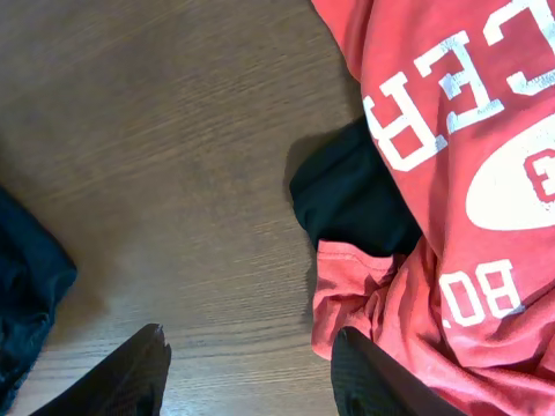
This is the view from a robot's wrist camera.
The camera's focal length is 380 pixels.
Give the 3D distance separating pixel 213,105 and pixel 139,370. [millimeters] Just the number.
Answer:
234
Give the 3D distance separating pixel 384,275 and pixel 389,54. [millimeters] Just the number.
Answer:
137
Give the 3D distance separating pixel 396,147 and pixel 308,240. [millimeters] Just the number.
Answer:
94
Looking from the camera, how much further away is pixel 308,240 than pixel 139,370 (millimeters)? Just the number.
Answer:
210
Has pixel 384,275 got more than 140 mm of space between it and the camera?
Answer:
Yes
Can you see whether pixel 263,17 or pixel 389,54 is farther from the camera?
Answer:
pixel 263,17
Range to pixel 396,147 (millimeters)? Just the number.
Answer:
229
